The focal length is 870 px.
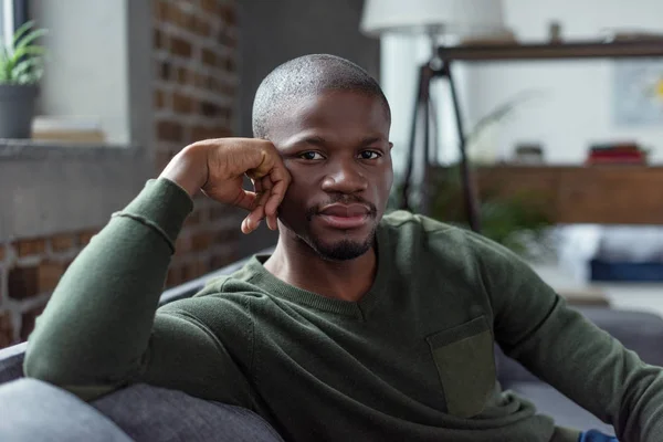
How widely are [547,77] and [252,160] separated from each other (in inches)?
283

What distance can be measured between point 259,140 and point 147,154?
4.54 feet

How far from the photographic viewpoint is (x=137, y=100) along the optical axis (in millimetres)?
2436

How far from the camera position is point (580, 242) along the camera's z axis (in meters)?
6.59

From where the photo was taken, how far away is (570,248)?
22.4 ft

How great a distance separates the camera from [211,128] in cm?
321

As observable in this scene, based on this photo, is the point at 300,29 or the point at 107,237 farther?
the point at 300,29

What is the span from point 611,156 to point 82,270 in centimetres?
297

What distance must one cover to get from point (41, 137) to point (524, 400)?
1.32 metres

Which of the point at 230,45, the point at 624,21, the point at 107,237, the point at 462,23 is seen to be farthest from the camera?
the point at 624,21

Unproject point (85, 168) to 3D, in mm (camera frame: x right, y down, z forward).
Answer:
(-594, -127, 2113)

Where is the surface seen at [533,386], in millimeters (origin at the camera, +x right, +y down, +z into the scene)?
(477, 391, 2066)

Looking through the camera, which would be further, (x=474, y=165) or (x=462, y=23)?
(x=474, y=165)

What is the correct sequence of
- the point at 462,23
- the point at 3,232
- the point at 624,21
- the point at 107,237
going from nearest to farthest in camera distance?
the point at 107,237, the point at 3,232, the point at 462,23, the point at 624,21

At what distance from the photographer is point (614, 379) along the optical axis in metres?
1.28

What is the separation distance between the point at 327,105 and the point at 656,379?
61cm

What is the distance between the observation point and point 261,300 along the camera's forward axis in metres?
1.21

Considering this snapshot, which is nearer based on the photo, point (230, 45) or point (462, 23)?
point (462, 23)

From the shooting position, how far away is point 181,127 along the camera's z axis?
113 inches

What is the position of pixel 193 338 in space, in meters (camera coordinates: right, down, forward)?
(-0.17, 0.15, 1.10)

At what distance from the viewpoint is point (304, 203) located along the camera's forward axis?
120 centimetres

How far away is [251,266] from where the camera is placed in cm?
132

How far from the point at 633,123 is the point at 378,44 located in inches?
203
